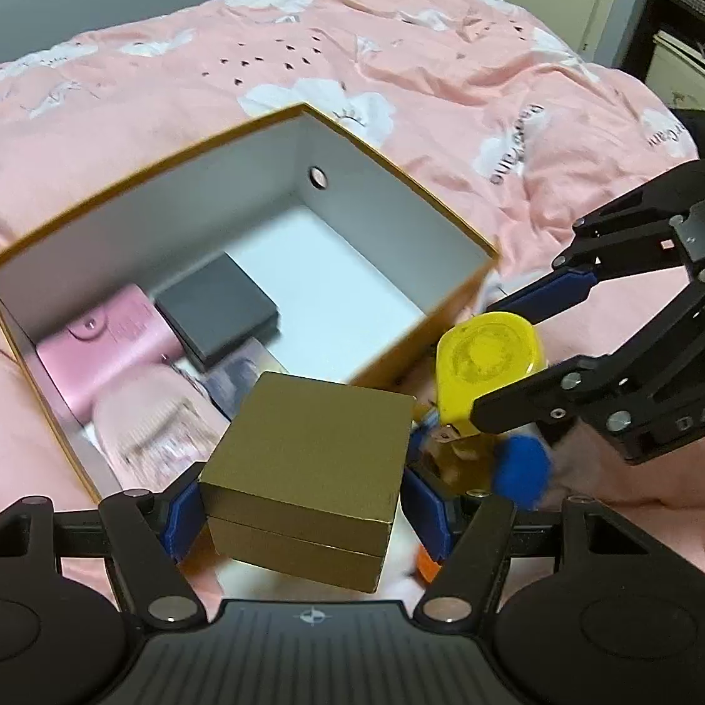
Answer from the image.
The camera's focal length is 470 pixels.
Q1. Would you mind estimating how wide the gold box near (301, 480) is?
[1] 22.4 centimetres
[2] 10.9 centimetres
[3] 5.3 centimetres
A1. 3

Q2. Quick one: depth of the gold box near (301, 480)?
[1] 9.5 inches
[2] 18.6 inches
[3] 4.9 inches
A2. 3

